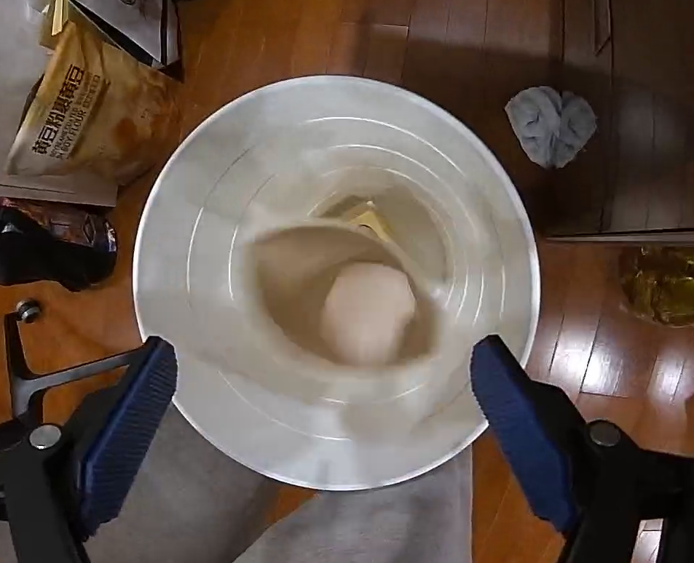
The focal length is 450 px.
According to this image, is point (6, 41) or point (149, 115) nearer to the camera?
point (6, 41)

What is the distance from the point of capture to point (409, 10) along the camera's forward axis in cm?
71.3

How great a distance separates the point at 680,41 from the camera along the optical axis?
209 millimetres

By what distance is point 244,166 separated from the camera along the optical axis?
0.339 metres

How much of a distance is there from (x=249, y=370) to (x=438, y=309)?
176mm

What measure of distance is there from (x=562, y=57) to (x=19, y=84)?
2.989 ft

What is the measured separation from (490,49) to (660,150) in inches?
21.14

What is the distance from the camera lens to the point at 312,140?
34.0cm

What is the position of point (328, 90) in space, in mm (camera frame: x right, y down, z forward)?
(-11, -122, 269)

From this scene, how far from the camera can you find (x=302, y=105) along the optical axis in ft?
0.945

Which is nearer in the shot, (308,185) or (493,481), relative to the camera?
(308,185)

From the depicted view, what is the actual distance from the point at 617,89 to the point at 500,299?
0.259 meters

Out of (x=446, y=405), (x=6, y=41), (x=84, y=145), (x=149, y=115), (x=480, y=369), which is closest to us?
(x=480, y=369)

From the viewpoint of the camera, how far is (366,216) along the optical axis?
0.414 meters

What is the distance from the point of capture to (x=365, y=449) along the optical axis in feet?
1.038

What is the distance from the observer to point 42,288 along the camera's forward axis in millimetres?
956

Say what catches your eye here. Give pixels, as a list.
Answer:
- blurred paper cup (341, 295)

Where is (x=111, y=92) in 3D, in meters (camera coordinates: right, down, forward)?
(-0.397, -0.312, 0.633)
